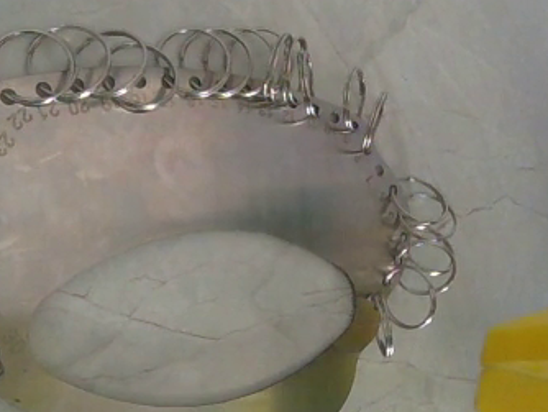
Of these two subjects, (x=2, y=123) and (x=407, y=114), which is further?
(x=407, y=114)

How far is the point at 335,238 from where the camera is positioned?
22.9cm

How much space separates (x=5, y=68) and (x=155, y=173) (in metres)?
0.050

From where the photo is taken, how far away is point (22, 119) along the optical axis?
167 mm

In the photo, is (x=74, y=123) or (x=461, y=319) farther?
(x=461, y=319)

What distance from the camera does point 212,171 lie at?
0.201 m

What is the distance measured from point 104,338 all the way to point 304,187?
8.5 cm

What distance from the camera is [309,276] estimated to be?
0.221 meters

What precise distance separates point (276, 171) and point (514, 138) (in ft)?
0.448

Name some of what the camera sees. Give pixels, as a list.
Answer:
- keyring (196, 174)

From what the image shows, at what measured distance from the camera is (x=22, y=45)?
0.169 metres

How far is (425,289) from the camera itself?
25.4 centimetres

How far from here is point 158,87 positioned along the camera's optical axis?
19.2 cm

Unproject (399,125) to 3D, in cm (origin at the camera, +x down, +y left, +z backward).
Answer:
(-3.1, -4.8, -25.4)

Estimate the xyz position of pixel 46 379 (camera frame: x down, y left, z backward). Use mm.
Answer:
(46, 60, -165)

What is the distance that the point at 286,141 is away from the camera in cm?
21.9

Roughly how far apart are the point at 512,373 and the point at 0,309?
0.442 ft

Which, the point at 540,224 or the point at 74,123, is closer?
the point at 74,123
